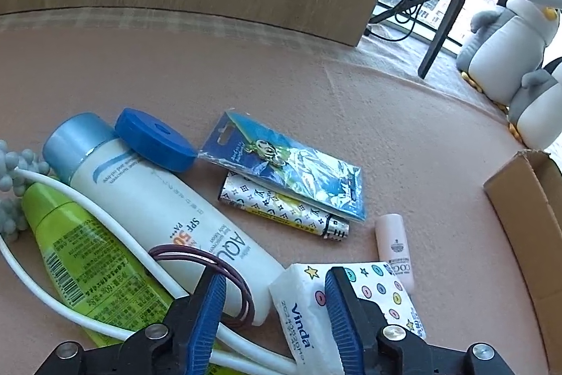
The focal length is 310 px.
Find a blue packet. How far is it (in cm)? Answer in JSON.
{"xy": [238, 144], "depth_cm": 18.3}
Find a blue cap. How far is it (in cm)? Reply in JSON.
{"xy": [149, 137], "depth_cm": 13.7}
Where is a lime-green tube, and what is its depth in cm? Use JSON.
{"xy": [96, 275], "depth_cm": 11.5}
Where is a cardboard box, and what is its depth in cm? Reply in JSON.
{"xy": [537, 210], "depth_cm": 22.7}
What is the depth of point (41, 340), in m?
0.10
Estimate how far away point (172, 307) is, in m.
0.09
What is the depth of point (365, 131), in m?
0.26
